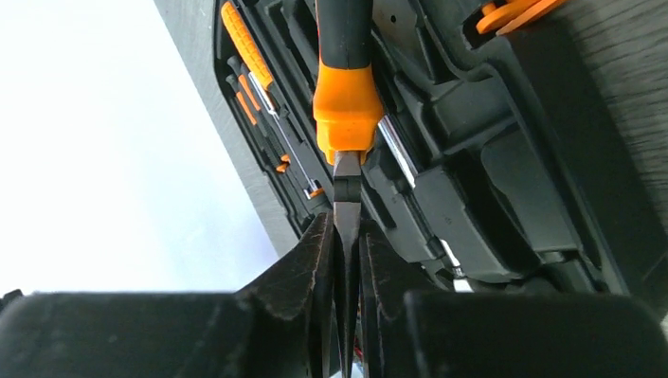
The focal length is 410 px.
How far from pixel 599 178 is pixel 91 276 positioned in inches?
28.66

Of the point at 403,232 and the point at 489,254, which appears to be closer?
the point at 489,254

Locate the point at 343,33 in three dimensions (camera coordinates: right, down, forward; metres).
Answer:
(0.003, -0.047, 0.123)

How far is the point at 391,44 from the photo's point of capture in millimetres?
158

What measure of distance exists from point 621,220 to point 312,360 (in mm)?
85

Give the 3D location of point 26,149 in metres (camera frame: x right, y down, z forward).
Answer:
(-0.466, -0.061, 0.640)

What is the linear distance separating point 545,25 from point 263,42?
6.75 inches

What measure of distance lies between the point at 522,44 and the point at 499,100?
0.134 feet

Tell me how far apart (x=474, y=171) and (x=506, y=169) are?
3.0 centimetres

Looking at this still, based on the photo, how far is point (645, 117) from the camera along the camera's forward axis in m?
0.108

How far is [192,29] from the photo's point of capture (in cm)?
50.9

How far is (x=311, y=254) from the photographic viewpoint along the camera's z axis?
0.108 m

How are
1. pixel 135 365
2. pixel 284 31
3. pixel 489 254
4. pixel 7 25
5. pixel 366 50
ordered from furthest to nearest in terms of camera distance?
pixel 7 25 → pixel 284 31 → pixel 489 254 → pixel 366 50 → pixel 135 365

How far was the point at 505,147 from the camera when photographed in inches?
4.71

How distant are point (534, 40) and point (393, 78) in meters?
0.082

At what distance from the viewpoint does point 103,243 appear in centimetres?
66.9

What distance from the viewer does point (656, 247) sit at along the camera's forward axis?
4.16 inches

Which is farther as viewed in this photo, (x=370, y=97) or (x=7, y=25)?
(x=7, y=25)

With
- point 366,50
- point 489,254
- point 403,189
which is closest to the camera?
point 366,50

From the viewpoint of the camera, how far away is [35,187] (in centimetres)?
64.1

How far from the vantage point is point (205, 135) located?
2.418ft

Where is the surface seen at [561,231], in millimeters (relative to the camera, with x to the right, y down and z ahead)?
(66, 12, 114)
